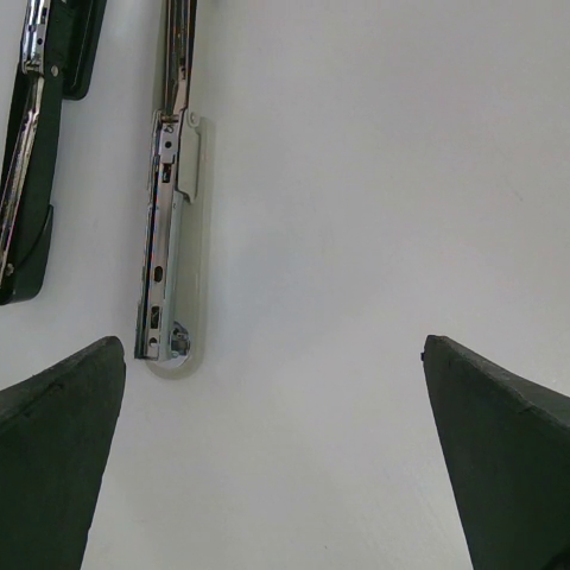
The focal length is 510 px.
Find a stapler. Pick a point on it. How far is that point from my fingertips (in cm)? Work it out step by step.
Where the fingertips would meet: at (273, 349), depth ≈ 14.9 cm
Stapler: at (164, 238), depth ≈ 27.8 cm
Forward = object depth - fingertip depth = 27.8 - 14.9 = 12.9 cm
Right of the fingertips ≈ -6.1 cm
Down from the fingertips ≈ -4.5 cm
Total distance = sqrt(forward^2 + right^2 + down^2) = sqrt(12.9^2 + (-6.1)^2 + (-4.5)^2) = 15.0 cm
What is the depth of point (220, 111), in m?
0.301
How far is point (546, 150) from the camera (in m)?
0.256
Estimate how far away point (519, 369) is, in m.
0.257
